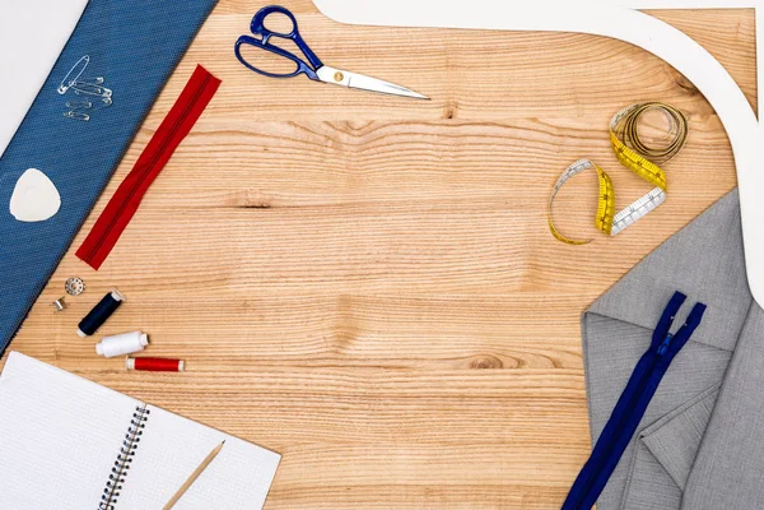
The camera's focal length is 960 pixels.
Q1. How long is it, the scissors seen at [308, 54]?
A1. 20.9 cm.

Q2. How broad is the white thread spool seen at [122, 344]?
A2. 2.2 cm.

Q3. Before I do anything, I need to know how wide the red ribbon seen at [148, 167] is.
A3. 2.6 cm.

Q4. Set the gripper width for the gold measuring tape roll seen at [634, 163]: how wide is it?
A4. 10.1 cm.

